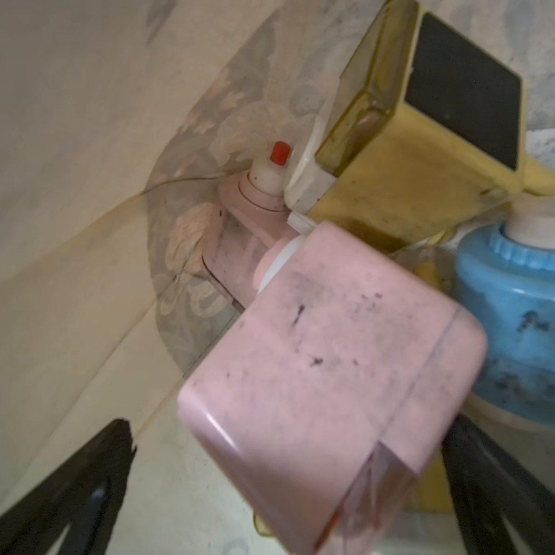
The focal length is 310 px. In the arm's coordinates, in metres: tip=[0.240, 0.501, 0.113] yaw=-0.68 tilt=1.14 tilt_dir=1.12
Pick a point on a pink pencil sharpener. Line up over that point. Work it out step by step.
Pink pencil sharpener: pixel (329, 366)
Spot straight below the gripper: (284, 442)
Offset right in the picture ~ 0.022 m
Offset up in the picture ~ 0.014 m
Picture right, in the arm's axes = (cos(yaw), sin(yaw)) = (cos(-0.68), sin(-0.68)) = (0.778, -0.629)
Picture up, in the arm's axes = (-sin(yaw), cos(yaw)) = (0.629, 0.778)
Move = offset right * picture right + offset up * picture up = 0.022 * (0.778, -0.629) + 0.014 * (0.629, 0.778) = (0.026, -0.003) m
New position = tip + move = (0.240, 0.501) + (0.026, -0.003) = (0.266, 0.498) m
Length of the move = sqrt(0.026**2 + (-0.003)**2) = 0.026 m
Lined up to begin with (within 0.02 m)? 0.026 >= 0.02, so no
